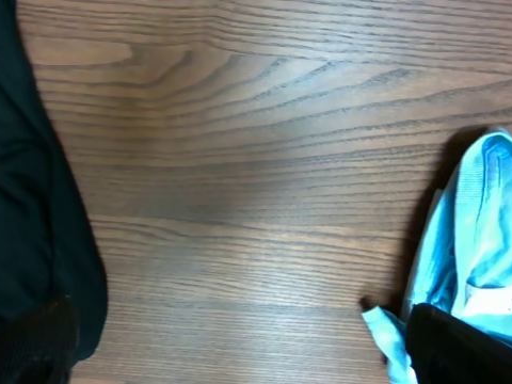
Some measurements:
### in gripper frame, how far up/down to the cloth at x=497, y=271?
In the gripper's frame, the vertical correction needed to align with the cloth at x=497, y=271 is 3.6 in down.

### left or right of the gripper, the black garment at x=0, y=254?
From what I can see, left.

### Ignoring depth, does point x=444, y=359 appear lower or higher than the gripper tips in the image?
In the image, point x=444, y=359 appears lower than the gripper tips.

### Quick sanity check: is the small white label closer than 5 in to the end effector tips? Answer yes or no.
No

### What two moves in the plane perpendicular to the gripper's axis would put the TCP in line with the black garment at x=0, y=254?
The gripper should go 7.2 in to the left and 3.3 in down.

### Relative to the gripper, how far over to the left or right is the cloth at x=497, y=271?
Should be 7.3 in to the right.

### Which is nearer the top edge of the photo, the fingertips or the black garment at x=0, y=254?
The black garment at x=0, y=254 is closer to the top edge than the fingertips.

